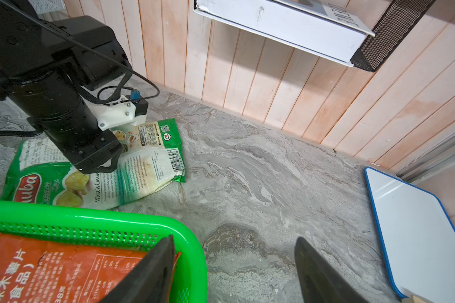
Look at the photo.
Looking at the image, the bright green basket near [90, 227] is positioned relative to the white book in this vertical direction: down.
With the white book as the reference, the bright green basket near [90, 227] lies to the left in the picture.
